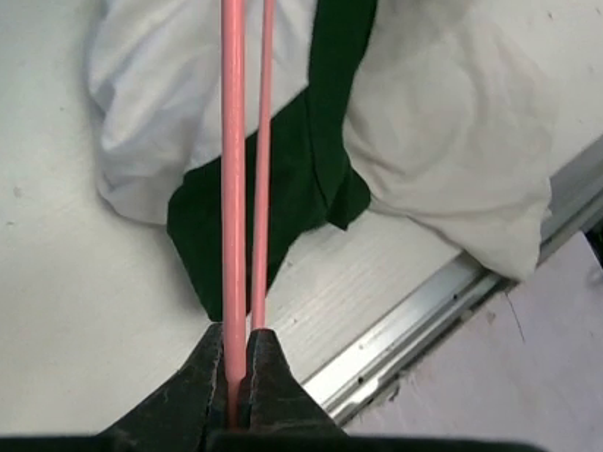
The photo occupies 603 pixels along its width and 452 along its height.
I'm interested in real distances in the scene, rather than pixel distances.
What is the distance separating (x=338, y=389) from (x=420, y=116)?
207mm

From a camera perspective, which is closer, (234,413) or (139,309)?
(234,413)

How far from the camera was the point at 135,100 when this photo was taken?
1.029 feet

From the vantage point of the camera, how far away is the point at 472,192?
440 mm

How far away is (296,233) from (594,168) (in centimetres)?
30.2

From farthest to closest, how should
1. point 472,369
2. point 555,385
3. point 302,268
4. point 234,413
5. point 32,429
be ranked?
point 555,385 → point 472,369 → point 302,268 → point 32,429 → point 234,413

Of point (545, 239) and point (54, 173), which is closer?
point (54, 173)

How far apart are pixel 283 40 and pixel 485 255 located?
0.793 ft

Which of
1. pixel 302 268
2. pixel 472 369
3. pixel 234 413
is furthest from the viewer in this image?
pixel 472 369

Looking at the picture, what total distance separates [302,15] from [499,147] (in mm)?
238

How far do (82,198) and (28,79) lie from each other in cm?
7.8

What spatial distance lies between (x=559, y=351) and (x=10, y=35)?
45.1 cm

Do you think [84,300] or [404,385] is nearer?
[84,300]

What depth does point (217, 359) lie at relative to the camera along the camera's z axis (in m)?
0.113

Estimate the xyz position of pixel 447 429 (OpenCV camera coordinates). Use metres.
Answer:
(0.107, 0.149, 0.417)

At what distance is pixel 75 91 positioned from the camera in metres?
0.353

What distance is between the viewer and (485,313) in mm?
437

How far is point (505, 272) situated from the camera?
441 millimetres

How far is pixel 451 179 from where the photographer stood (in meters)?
0.437

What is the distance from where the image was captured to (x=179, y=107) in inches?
11.52

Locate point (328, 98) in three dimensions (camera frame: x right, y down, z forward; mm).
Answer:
(13, -62, 291)

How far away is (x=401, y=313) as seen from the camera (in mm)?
416

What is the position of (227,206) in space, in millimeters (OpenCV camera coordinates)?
(-14, -3, 109)
